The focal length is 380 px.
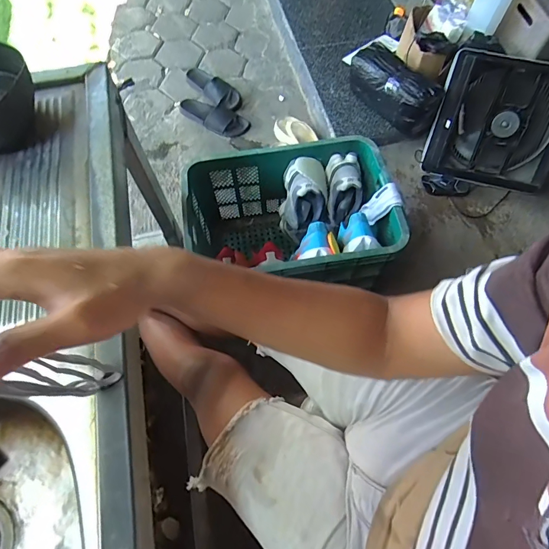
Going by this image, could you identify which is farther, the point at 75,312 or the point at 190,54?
the point at 190,54

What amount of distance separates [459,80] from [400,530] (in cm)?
119.1

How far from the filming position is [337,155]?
102.3 cm

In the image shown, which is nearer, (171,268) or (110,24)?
(171,268)

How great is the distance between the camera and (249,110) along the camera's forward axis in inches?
60.93

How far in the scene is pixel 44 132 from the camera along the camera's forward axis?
55.5 centimetres

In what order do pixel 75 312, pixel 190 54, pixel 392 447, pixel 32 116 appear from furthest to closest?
pixel 190 54, pixel 32 116, pixel 392 447, pixel 75 312

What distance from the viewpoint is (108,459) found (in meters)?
0.391

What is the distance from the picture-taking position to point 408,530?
36.1cm

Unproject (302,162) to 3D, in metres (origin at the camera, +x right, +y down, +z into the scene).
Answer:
(0.077, -0.305, 1.006)

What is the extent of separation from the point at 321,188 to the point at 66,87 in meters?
0.634

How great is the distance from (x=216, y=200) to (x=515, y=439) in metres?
1.005

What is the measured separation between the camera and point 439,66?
50.37 inches

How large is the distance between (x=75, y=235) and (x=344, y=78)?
127.3cm

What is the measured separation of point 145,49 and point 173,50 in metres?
0.132

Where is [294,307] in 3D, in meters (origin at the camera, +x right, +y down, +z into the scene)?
(0.017, 0.028, 0.335)

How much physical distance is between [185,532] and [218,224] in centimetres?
84.5

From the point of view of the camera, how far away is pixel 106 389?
0.416m

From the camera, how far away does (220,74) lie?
1.635 metres

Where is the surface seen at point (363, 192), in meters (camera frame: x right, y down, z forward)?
(0.258, -0.240, 1.073)

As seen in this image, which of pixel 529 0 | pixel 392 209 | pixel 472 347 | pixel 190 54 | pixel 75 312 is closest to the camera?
pixel 75 312

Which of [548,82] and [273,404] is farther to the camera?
[548,82]

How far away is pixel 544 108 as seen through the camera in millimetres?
1104
